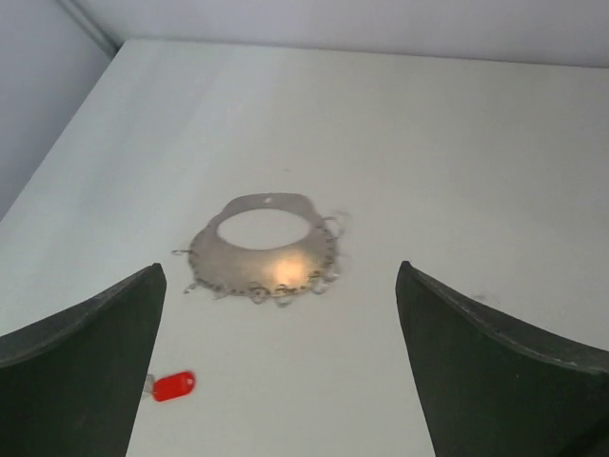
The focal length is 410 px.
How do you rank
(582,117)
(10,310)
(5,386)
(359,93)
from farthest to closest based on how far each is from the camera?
(10,310) → (359,93) → (582,117) → (5,386)

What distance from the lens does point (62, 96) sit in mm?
714

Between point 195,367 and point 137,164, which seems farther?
point 137,164

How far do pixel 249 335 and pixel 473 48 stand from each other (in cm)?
37.2

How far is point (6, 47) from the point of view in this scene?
0.620 m

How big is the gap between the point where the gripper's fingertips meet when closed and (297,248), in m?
0.269

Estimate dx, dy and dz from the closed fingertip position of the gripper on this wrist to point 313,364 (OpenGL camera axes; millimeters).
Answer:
(17, -103, -214)

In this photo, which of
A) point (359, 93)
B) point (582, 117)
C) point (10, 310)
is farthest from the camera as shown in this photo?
point (10, 310)

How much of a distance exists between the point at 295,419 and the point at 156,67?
1.869 ft

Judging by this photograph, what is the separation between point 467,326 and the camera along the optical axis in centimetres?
9.5

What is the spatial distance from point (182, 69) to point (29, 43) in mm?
273

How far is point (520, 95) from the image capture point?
0.403 meters

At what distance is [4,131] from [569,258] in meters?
0.796

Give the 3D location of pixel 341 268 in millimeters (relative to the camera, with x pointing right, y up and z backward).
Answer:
(34, -38, -392)

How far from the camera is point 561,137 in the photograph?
372 mm

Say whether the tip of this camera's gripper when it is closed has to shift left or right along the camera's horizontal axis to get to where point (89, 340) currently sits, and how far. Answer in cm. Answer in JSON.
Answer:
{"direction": "left", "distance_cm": 3.9}

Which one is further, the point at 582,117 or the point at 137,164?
the point at 137,164

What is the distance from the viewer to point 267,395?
36.5cm

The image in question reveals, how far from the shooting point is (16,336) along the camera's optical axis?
0.082m

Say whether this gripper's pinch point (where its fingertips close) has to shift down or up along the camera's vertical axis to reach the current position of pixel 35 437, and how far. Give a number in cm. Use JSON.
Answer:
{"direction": "down", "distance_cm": 2.0}

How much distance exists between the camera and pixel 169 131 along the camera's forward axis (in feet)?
1.871

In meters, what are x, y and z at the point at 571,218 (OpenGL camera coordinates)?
(0.216, 0.008, -0.342)

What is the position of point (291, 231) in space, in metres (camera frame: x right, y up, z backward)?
(-0.014, -0.003, -0.429)

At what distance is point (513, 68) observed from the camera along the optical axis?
0.419 meters

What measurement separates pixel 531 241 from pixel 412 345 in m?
0.261

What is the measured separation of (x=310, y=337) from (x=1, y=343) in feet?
1.024

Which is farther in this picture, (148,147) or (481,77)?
(148,147)
